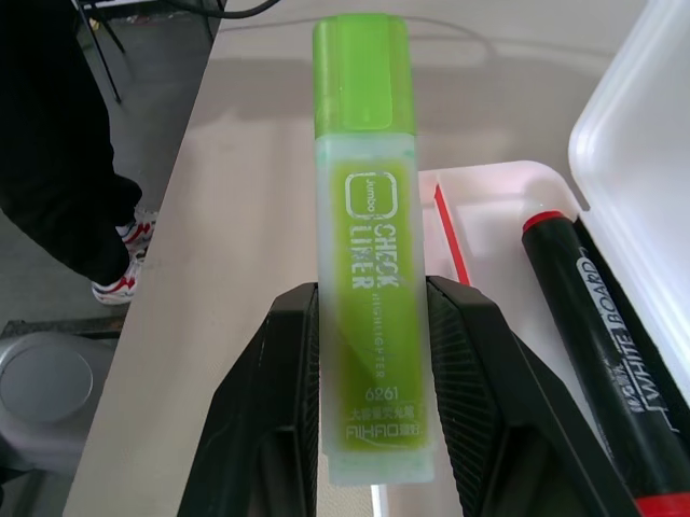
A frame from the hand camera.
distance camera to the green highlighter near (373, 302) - 9 centimetres
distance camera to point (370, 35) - 10 centimetres
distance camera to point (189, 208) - 20 centimetres
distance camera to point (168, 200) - 20 centimetres
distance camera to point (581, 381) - 14 centimetres
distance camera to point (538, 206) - 19 centimetres
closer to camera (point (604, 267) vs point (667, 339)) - point (667, 339)
